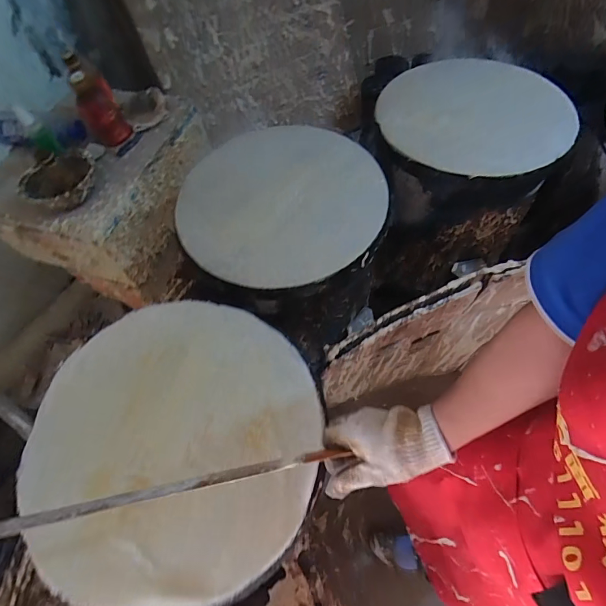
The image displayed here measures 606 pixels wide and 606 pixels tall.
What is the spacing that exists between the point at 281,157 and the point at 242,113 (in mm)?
687

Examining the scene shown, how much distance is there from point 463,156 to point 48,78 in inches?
49.64

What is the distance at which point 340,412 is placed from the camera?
4.452 feet

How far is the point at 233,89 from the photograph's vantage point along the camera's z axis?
1236 mm

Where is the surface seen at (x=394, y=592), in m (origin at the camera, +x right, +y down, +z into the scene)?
(0.266, 0.844, 1.104)

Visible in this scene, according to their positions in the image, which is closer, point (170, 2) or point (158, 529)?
point (158, 529)

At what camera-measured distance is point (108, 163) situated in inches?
31.63

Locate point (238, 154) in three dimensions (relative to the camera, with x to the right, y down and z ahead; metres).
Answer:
(-0.126, -0.290, 0.739)

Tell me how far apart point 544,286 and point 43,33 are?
1.483 metres

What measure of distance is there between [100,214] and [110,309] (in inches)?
30.88

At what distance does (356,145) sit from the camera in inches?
29.66

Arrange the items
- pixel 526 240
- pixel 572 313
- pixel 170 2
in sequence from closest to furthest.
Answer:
pixel 572 313 < pixel 526 240 < pixel 170 2

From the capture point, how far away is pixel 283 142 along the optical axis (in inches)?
29.65

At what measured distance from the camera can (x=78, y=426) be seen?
52.1 cm

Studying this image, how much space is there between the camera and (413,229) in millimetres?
894

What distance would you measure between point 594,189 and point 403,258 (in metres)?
0.434

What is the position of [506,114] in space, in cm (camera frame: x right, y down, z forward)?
(42.6, -39.5, 79.4)

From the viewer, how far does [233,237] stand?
646 mm

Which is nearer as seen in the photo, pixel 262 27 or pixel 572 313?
pixel 572 313

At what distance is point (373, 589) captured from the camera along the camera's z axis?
111.2 centimetres

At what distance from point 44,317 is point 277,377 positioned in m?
1.240

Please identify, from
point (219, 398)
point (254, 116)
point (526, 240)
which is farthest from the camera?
point (254, 116)
